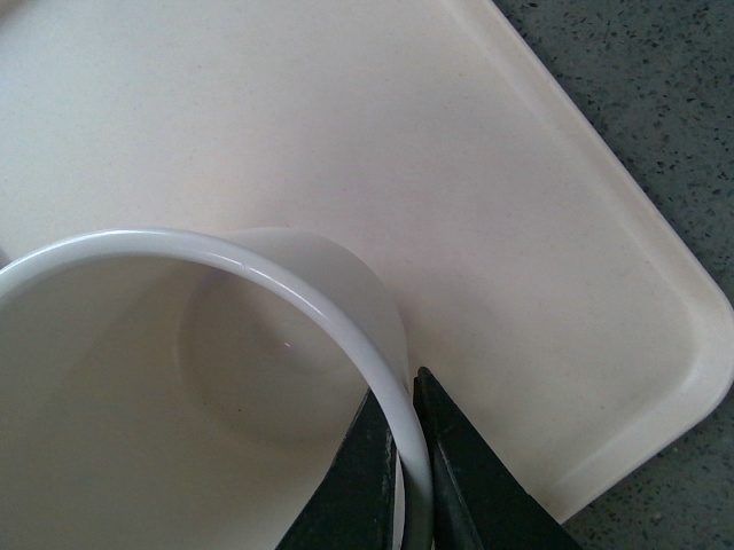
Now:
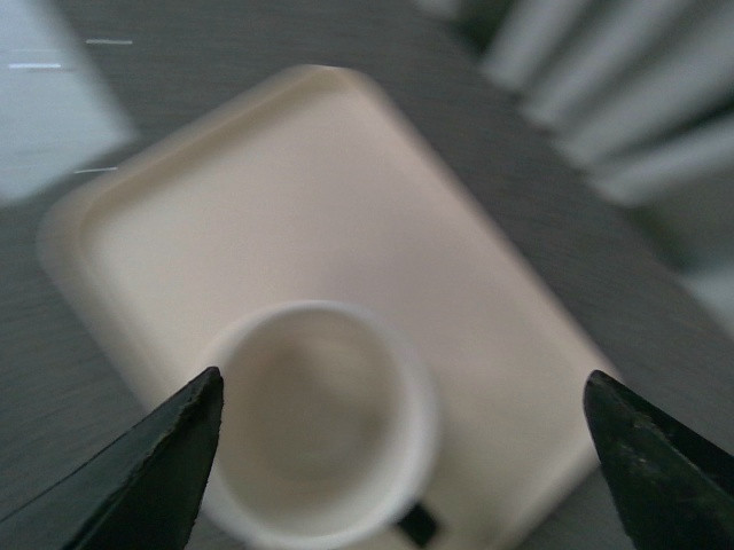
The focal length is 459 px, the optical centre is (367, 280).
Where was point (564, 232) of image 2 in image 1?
[687, 41]
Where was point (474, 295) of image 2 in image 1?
[500, 170]
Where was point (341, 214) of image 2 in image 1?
[268, 35]
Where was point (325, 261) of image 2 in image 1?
[243, 123]
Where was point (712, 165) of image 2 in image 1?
out of view
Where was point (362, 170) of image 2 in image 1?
out of view
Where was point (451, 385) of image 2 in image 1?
[451, 322]
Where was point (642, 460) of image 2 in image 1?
on the gripper
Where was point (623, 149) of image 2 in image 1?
out of view
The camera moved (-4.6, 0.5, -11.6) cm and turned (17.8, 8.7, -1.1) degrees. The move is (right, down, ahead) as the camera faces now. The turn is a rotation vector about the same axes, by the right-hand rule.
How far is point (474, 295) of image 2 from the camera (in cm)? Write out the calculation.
In image 1: (500, 170)
Lens distortion: small
With the camera's turn undone = (500, 170) rotated by (-17.8, -8.7, 1.1) degrees = (425, 318)
Disparity in x = 425 - 474 = -49 px
Pixels from centre = 425 - 367 = 58 px
Depth = (focal length * move right - pixels from centre * move ahead) / disparity = (459 * (-4.6) - 58 * (-11.6)) / (-49) = (-2111.4 - (-672.8)) / (-49) = -1438.6 / (-49) = 29.4 cm
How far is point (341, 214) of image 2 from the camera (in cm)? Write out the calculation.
In image 1: (268, 35)
Lens distortion: small
With the camera's turn undone = (268, 35) rotated by (-17.8, -8.7, 1.1) degrees = (210, 188)
Disparity in x = 210 - 341 = -131 px
Pixels from centre = 210 - 367 = -157 px
Depth = (focal length * move right - pixels from centre * move ahead) / disparity = (459 * (-4.6) - (-157) * (-11.6)) / (-131) = (-2111.4 - 1821.2) / (-131) = -3932.6 / (-131) = 30.0 cm
